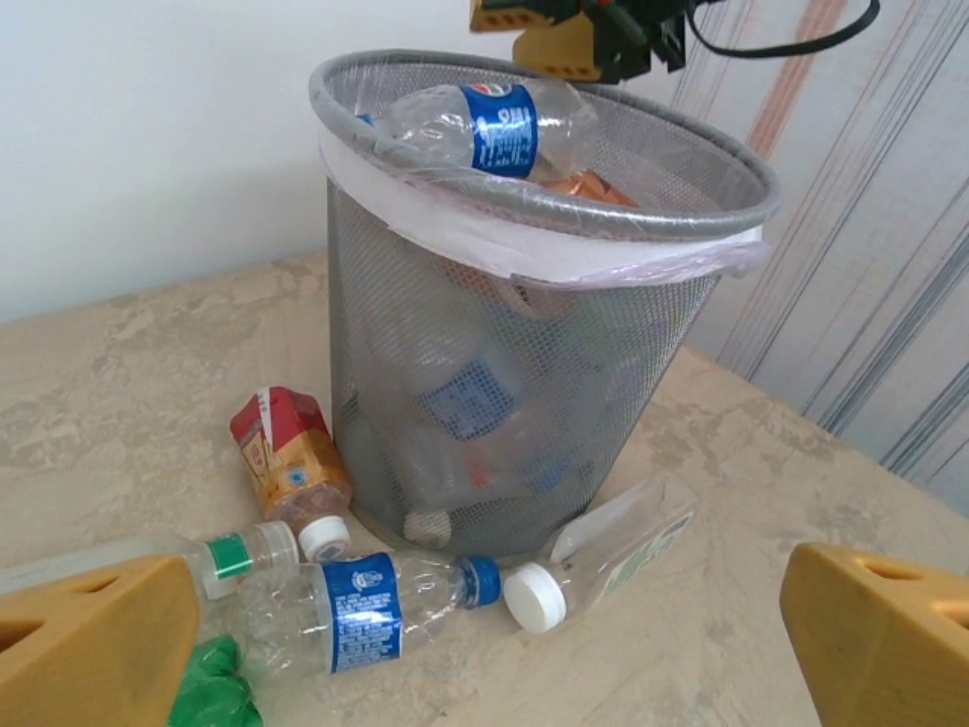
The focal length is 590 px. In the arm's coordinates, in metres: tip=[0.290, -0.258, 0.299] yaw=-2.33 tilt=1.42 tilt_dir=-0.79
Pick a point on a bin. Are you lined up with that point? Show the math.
Bin: at (495, 382)
Spot straight below the gripper: below the picture
Offset right in the picture: about 0.026 m
Offset up in the picture: about 0.179 m
Picture right, in the arm's axes = (cos(yaw), sin(yaw)) = (cos(-2.33), sin(-2.33)) = (-0.688, -0.725)
Picture up, in the arm's axes = (-sin(yaw), cos(yaw)) = (0.725, -0.688)
Move = offset right * picture right + offset up * picture up = 0.026 * (-0.688, -0.725) + 0.179 * (0.725, -0.688) = (0.112, -0.142) m
Target = tip + move = (0.290, -0.258) + (0.112, -0.142) = (0.402, -0.400) m
Distance to move = sqrt(0.112^2 + (-0.142)^2) = 0.181 m
Lined up (within 0.02 m)? 0.181 >= 0.02, so no
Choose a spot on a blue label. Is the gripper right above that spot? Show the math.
Blue label: at (361, 586)
Spot straight below the gripper: below the picture
Offset right in the picture: about -0.025 m
Offset up in the picture: about 0.146 m
Picture right, in the arm's axes = (cos(yaw), sin(yaw)) = (cos(-2.33), sin(-2.33)) = (-0.688, -0.725)
Picture up, in the arm's axes = (-sin(yaw), cos(yaw)) = (0.725, -0.688)
Move = offset right * picture right + offset up * picture up = -0.025 * (-0.688, -0.725) + 0.146 * (0.725, -0.688) = (0.123, -0.082) m
Target = tip + move = (0.290, -0.258) + (0.123, -0.082) = (0.413, -0.340) m
Distance to move = sqrt(0.123^2 + (-0.082)^2) = 0.148 m
Lined up (within 0.02 m)? 0.148 >= 0.02, so no
